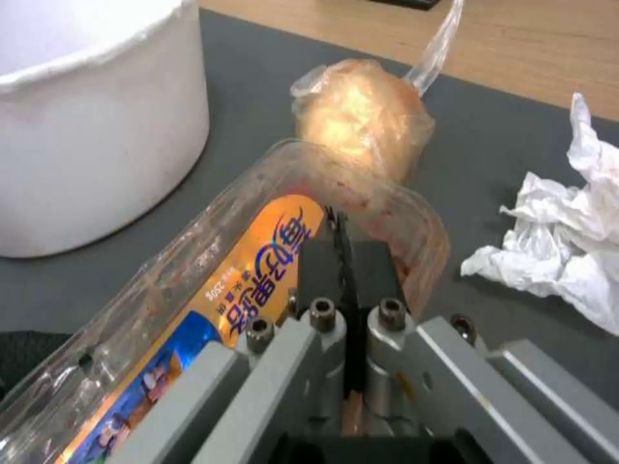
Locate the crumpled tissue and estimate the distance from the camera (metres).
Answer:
(568, 239), 0.159 metres

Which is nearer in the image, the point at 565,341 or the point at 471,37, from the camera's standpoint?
the point at 565,341

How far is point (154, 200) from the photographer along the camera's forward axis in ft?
0.76

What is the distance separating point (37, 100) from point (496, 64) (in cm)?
37.7

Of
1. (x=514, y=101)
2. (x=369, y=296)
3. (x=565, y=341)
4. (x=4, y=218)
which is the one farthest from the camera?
(x=514, y=101)

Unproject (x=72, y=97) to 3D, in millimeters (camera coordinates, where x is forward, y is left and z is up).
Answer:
(164, 126, 52)

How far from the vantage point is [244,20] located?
46.2cm

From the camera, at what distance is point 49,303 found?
0.19 meters

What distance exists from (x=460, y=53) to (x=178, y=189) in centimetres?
31.2

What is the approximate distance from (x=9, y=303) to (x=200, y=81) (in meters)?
0.17

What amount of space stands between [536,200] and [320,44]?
295mm

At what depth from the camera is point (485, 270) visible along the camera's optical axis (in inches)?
6.27

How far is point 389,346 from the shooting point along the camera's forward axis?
3.38 inches

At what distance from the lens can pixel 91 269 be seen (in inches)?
7.95

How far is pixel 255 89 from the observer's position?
332 mm

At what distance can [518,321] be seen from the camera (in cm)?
15.5

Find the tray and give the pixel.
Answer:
(213,284)

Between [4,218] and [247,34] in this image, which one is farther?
[247,34]

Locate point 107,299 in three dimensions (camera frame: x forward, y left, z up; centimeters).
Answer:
(18.7, 12.3, -3.2)
